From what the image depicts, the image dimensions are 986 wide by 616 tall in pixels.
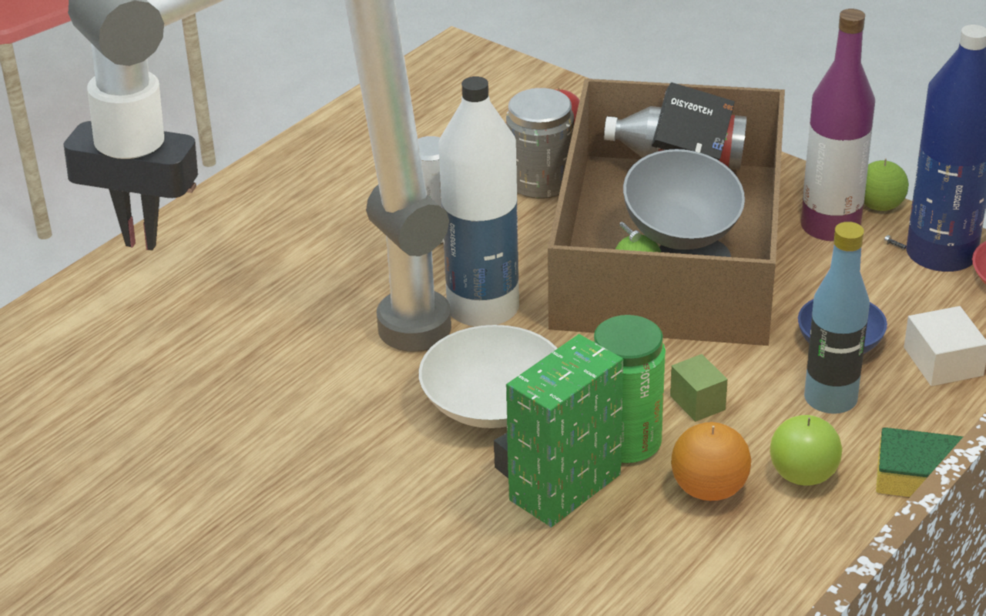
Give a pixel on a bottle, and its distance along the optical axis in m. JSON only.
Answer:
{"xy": [839, 136], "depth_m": 2.264}

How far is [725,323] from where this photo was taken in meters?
2.188

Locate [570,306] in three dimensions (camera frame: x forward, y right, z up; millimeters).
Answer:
(2207, 91, 1)

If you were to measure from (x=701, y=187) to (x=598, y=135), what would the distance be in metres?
0.228

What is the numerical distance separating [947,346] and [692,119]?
1.526 feet

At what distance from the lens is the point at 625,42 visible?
13.741ft

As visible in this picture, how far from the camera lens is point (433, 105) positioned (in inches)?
103.85

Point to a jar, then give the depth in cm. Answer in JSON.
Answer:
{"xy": [541, 139], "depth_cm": 238.7}

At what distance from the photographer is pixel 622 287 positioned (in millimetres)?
2178

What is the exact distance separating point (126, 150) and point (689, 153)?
0.764m

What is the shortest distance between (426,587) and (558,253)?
45.4 centimetres

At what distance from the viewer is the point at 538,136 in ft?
7.821

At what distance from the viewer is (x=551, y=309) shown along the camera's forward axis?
2.213 m

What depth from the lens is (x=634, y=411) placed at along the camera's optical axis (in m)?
1.992

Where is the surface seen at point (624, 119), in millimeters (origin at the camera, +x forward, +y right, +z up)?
(2431, 170, 244)

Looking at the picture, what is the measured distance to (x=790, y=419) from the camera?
199.9 cm

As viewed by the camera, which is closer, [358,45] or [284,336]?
[358,45]

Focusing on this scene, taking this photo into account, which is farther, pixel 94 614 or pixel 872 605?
pixel 94 614
